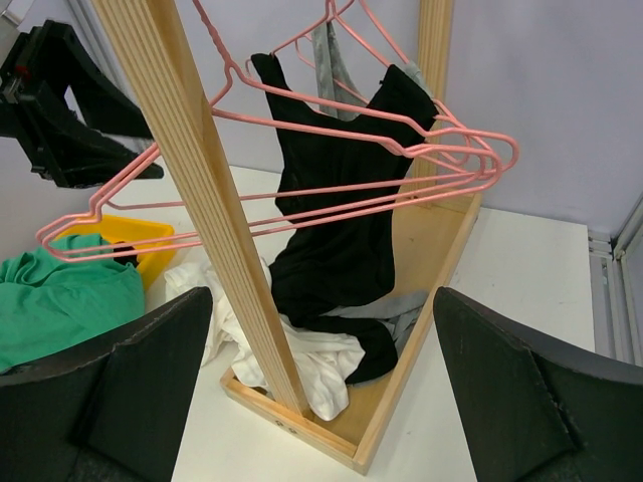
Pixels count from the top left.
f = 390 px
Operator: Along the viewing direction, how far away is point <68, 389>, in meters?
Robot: About 0.067 meters
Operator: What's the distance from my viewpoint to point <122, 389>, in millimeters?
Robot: About 85 millimeters
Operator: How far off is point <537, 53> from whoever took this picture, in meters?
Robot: About 0.621 meters
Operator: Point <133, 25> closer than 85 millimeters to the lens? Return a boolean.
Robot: False
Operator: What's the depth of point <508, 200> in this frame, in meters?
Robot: About 0.824 meters
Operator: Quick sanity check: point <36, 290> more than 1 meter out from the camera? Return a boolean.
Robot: False
